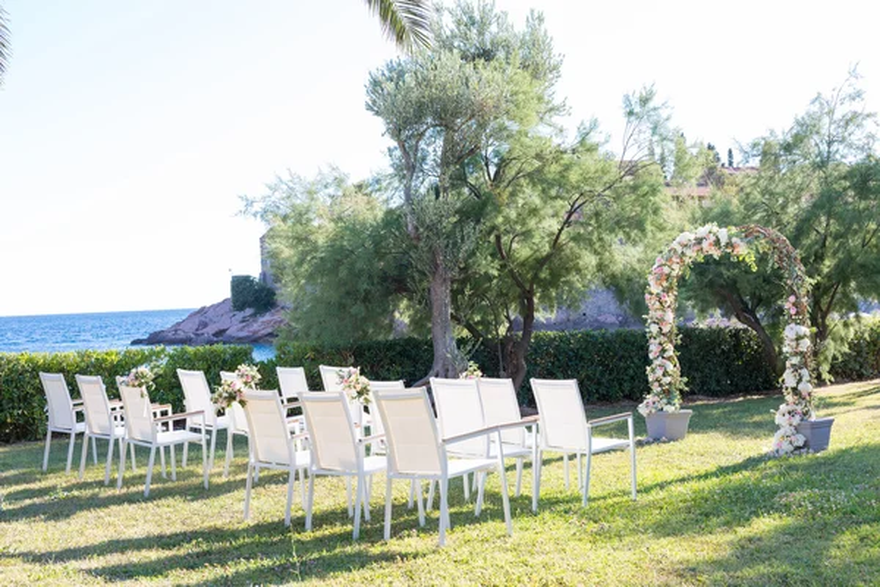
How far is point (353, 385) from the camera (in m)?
7.203
